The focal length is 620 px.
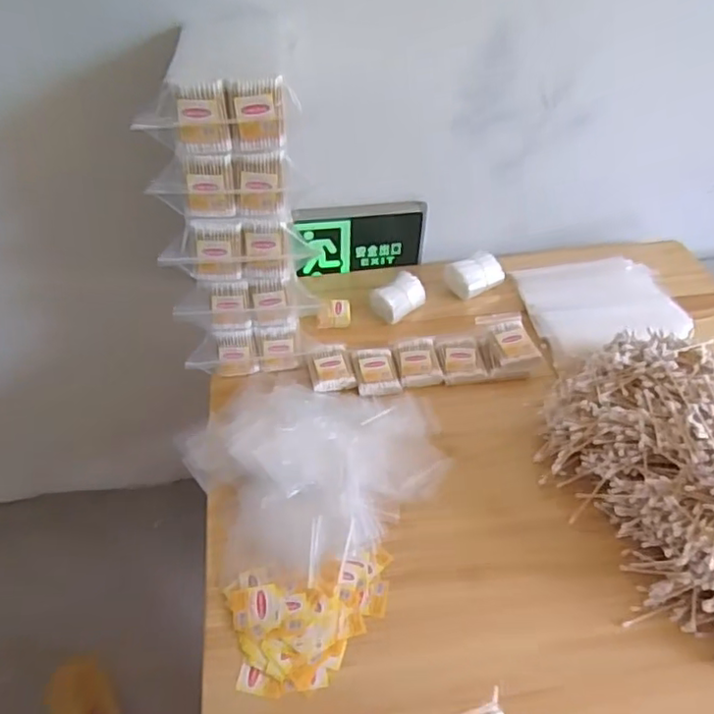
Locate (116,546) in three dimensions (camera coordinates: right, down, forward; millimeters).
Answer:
(-528, 416, 1337)

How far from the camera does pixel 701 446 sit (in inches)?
23.63

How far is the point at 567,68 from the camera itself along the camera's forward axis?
0.883 meters

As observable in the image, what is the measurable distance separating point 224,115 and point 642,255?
0.753 m

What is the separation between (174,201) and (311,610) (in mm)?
459

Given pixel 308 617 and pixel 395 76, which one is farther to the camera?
pixel 395 76

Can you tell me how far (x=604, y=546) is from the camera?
2.113 feet

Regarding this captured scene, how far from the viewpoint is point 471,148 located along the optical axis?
0.934m

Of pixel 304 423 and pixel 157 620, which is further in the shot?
pixel 157 620

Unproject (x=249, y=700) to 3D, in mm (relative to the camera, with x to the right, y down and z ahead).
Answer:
(-95, 305, 542)

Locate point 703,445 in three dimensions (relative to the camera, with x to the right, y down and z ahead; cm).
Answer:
(32.7, 8.4, 59.9)

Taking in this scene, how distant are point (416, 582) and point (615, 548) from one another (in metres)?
0.206

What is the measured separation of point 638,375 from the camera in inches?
27.17

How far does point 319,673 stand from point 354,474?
0.206 metres

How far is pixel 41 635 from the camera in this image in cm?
121.2

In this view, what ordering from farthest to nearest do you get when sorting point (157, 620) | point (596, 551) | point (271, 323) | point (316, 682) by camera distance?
point (157, 620), point (271, 323), point (596, 551), point (316, 682)

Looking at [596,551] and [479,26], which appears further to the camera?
[479,26]

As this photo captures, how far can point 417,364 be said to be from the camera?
821 millimetres

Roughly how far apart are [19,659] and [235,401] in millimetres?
834

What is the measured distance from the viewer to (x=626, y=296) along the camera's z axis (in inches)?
38.06

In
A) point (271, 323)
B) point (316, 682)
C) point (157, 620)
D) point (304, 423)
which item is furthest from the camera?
point (157, 620)

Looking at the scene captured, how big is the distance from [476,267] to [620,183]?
309 millimetres

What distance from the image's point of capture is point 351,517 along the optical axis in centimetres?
66.0
